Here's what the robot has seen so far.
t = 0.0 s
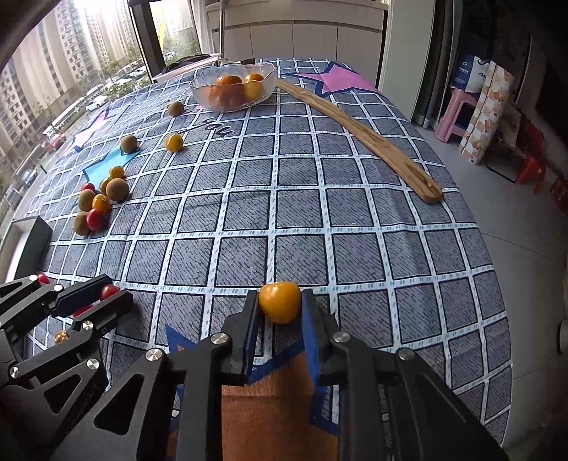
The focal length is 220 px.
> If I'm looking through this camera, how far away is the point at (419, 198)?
165mm.
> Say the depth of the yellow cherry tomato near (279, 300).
109mm.
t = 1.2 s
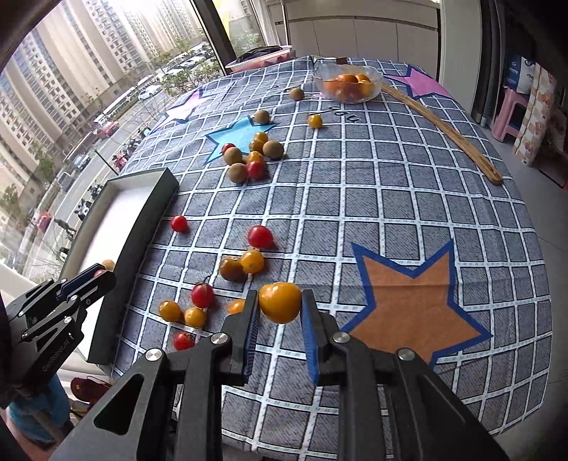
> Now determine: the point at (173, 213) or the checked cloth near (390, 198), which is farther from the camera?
The point at (173, 213).
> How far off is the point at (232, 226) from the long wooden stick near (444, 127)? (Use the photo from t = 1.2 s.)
343mm.
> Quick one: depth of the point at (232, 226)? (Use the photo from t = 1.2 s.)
237mm.
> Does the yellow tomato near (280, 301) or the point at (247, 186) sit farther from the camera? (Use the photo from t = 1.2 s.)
The point at (247, 186).
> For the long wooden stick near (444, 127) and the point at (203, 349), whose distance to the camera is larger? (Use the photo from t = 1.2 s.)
The long wooden stick near (444, 127).
